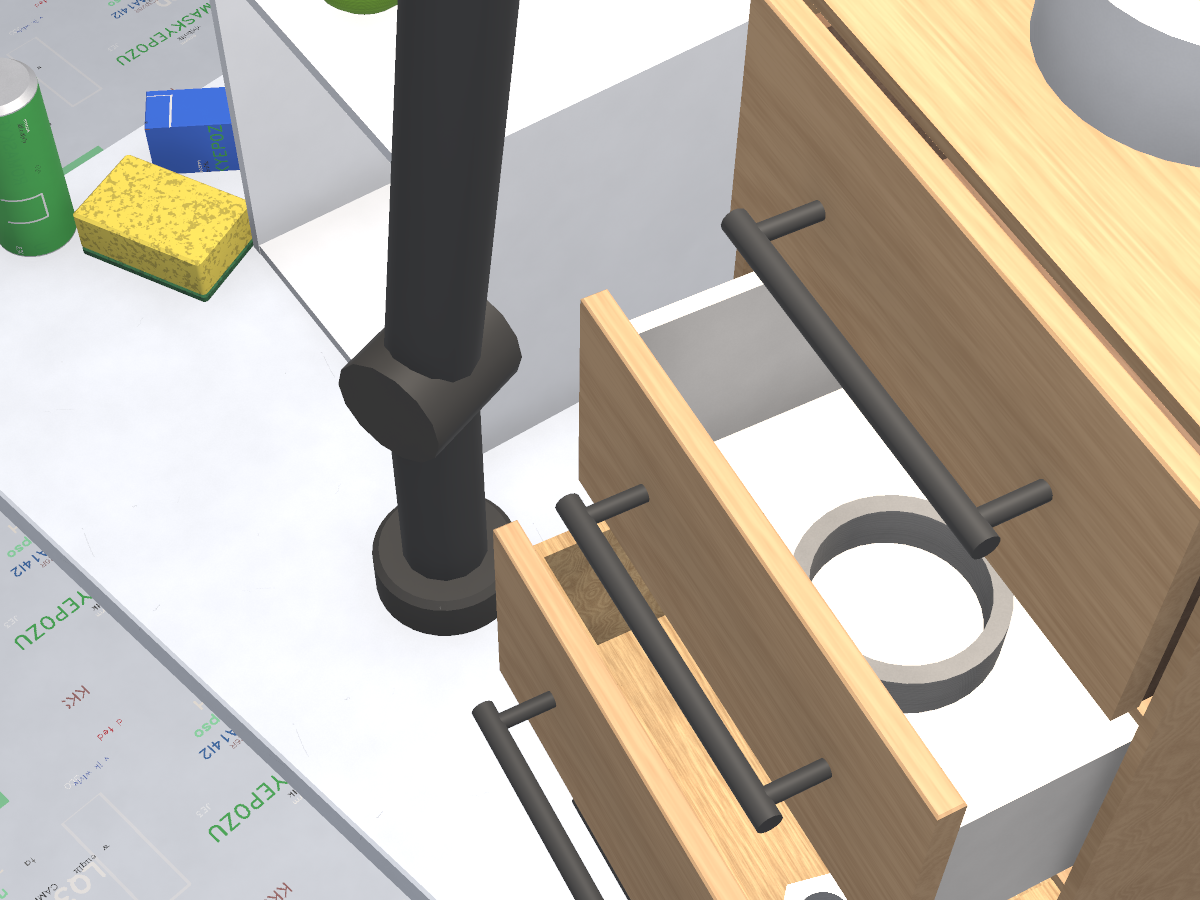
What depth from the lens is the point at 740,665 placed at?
0.78m

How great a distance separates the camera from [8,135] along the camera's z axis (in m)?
1.24

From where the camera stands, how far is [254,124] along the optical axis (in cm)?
124.8

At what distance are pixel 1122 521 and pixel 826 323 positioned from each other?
12.7 cm

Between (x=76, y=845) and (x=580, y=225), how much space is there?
3.080 feet

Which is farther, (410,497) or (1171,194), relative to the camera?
(410,497)

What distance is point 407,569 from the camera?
1.14 meters

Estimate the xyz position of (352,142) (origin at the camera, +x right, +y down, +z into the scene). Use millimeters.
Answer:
(-162, -201, 1312)

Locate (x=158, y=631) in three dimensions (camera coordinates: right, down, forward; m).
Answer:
(-0.255, 0.105, 1.157)

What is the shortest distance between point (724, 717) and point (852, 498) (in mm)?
146

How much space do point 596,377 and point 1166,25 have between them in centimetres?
28.3

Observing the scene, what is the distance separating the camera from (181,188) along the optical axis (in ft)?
4.32

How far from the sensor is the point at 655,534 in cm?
81.8

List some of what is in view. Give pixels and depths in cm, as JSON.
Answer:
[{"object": "sponge", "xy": [165, 227], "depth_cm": 129.5}]

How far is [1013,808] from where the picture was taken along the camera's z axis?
695 mm

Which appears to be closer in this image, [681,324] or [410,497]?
[681,324]

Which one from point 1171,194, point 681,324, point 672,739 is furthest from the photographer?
point 672,739

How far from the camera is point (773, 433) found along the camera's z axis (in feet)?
2.97
